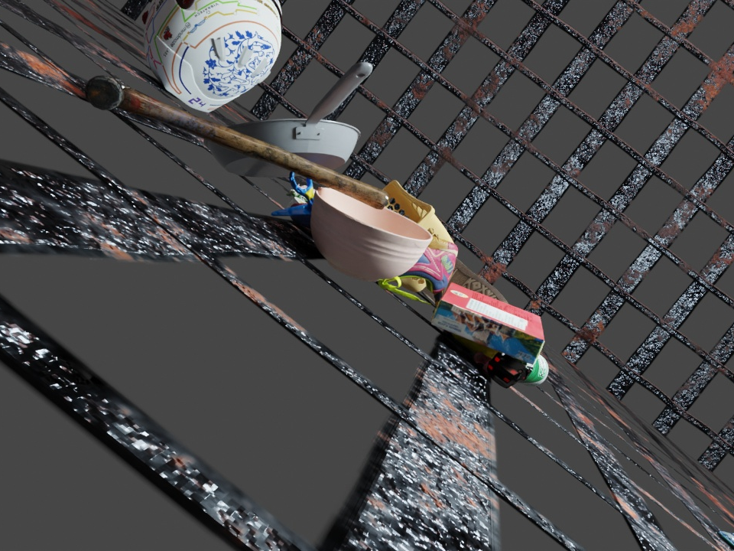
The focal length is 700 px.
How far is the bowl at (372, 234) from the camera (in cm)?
83.3
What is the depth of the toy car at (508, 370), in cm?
92.0
